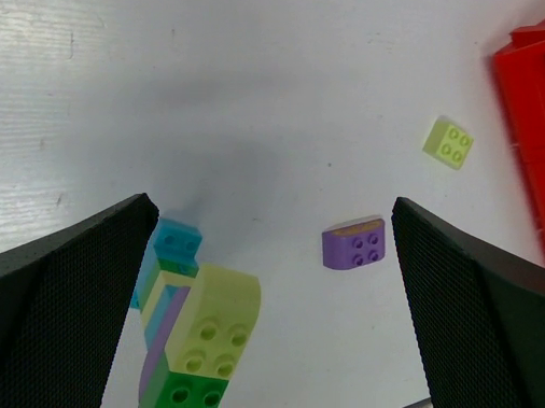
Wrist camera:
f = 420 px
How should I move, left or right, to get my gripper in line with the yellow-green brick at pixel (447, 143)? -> right
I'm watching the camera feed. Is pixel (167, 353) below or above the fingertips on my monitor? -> below
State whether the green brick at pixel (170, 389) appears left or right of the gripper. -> left
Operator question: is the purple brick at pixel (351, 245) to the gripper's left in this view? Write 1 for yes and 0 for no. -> 0
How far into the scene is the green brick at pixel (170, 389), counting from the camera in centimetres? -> 19.1
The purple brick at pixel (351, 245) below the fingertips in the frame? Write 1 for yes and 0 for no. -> 1
